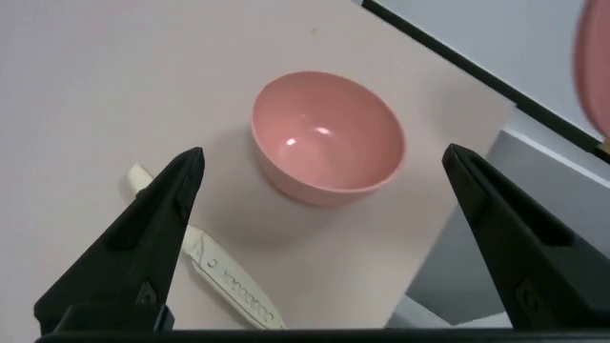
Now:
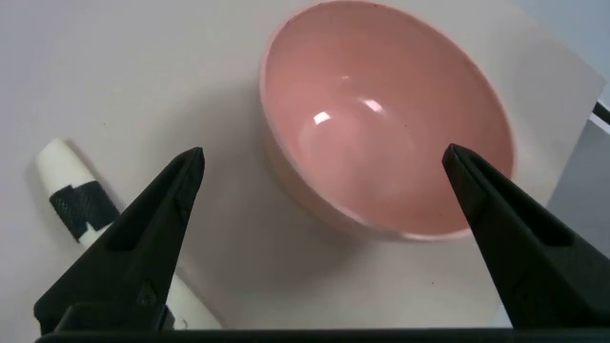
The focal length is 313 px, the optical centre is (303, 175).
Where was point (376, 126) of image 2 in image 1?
[329, 144]
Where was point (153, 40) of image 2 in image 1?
[185, 105]
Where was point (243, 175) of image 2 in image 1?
[244, 179]
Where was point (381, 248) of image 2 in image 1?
[336, 218]
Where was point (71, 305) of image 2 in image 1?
on the gripper
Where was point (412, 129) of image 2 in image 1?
[351, 142]
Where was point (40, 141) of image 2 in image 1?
[124, 167]
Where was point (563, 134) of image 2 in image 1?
[476, 142]
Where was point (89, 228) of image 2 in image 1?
hidden
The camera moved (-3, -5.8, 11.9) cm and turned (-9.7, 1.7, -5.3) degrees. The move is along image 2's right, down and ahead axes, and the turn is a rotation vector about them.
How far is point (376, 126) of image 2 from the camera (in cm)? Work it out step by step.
In image 1: (329, 144)
Lens distortion: small
Corrected for the turn = (329, 144) rotated by (9.7, -1.7, 5.3) degrees = (326, 91)
Disparity in x = 326 − 376 = -50 px
Pixels from centre = 326 − 303 = 23 px
Depth = (focal length × move right − pixels from centre × move ahead) ÷ disparity = (313 × (-3) − 23 × 11.9) ÷ (-50) = (-939 − 273.7) ÷ (-50) = -1212.7 ÷ (-50) = 24.3 cm
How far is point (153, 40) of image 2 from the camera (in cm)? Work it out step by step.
In image 1: (185, 105)
Lens distortion: small
Corrected for the turn = (185, 105) rotated by (9.7, -1.7, 5.3) degrees = (177, 33)
Disparity in x = 177 − 153 = 24 px
Pixels from centre = 177 − 303 = -126 px
Depth = (focal length × move right − pixels from centre × move ahead) ÷ disparity = (313 × (-3) − (-126) × 11.9) ÷ 24 = (-939 − (-1499.4)) ÷ 24 = 560.4 ÷ 24 = 23.3 cm
